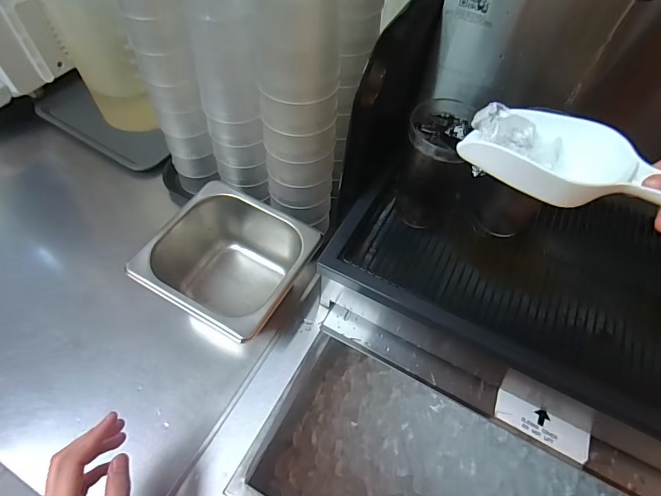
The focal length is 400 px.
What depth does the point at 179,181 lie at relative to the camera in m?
0.645

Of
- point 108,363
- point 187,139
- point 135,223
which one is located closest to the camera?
point 108,363

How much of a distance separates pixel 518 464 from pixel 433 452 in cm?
13.3

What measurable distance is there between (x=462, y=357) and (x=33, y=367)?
0.509 metres

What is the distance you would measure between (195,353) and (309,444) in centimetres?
24.9

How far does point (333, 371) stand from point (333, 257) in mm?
313

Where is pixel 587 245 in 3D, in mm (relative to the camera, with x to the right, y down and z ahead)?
(318, -3, 493)

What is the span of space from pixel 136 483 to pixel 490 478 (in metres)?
0.524

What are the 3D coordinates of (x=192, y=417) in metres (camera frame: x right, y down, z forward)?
(-0.155, 0.191, 0.450)

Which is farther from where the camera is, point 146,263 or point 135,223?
point 135,223

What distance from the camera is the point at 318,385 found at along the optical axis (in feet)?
2.189

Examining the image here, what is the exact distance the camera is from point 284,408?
45.0cm

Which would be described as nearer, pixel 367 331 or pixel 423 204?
pixel 423 204

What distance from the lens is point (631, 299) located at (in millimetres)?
486

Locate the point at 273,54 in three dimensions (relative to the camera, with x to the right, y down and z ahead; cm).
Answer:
(-5.4, -18.4, 37.9)

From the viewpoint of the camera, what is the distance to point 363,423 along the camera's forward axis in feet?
2.212

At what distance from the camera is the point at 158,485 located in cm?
41.6

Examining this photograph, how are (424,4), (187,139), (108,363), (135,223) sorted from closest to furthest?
(424,4) → (108,363) → (187,139) → (135,223)

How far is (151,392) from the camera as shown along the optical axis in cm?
46.3

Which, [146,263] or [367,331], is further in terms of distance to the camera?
[367,331]

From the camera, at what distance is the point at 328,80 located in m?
0.408

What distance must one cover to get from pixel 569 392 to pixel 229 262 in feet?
1.418

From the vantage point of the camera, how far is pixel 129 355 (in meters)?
0.489
